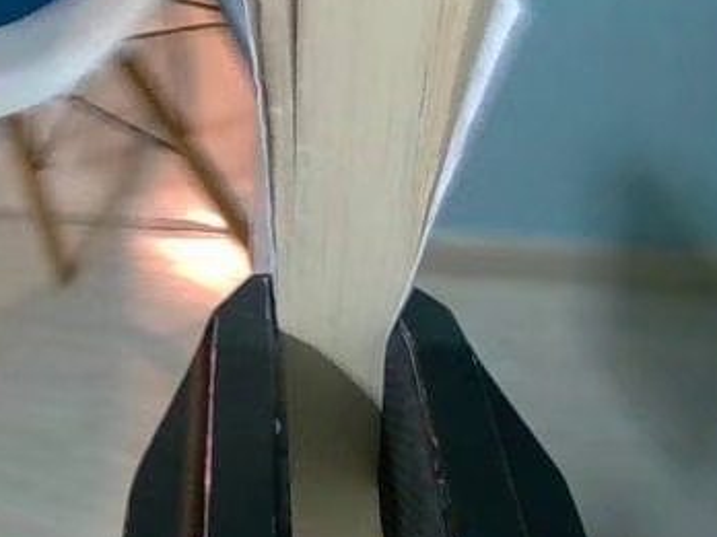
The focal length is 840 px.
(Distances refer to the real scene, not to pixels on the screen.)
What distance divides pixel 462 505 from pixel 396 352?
0.02 m

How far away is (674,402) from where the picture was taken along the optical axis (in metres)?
0.88

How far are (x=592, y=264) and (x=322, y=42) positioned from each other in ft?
2.81

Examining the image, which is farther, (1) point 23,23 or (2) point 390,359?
(1) point 23,23

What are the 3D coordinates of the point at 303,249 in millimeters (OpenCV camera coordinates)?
(-6, -2, 87)

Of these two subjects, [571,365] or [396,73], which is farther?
[571,365]

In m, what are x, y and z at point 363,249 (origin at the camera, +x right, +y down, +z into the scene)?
(0.000, -0.002, 0.087)

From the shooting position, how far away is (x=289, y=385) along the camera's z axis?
0.09 m

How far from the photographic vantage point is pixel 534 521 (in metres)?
0.07

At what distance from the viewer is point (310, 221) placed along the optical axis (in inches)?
3.40

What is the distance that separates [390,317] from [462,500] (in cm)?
2.2

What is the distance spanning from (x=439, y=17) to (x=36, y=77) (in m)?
0.73

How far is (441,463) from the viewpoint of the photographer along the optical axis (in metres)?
0.07

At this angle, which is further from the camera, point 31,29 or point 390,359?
point 31,29

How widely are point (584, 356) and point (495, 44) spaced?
854 millimetres

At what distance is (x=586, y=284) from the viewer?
93.1cm

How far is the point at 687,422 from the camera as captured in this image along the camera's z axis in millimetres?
867

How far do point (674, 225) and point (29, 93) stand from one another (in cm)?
62.8

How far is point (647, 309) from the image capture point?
0.92 metres

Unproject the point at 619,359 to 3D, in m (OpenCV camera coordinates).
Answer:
(0.262, 0.090, 0.899)

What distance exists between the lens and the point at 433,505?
0.243 ft
